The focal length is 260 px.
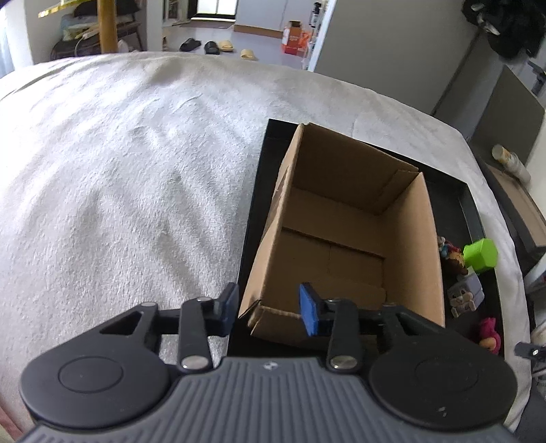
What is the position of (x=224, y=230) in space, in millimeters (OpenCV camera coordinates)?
(-51, 2, 282)

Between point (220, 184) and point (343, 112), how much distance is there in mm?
359

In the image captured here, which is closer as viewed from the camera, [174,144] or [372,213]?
[372,213]

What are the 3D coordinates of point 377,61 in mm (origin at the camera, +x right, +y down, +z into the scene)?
(676, -1046, 1228)

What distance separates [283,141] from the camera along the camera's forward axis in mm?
379

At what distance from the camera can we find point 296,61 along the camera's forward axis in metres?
1.77

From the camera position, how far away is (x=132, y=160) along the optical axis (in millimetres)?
320

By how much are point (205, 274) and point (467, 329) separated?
369 millimetres

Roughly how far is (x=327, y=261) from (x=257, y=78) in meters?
0.48

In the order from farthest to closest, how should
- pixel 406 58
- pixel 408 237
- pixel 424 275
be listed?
pixel 406 58 → pixel 408 237 → pixel 424 275

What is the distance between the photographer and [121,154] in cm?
32.4

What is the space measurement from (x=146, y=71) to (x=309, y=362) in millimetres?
690

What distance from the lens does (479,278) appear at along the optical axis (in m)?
0.32

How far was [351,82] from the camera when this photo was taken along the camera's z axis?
1405 mm

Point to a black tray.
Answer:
[258,190]

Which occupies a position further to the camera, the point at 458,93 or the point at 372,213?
the point at 458,93

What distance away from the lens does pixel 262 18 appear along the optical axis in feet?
6.38

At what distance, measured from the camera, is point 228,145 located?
368 mm

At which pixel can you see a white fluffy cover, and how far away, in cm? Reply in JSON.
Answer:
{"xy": [119, 163], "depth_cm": 31.3}
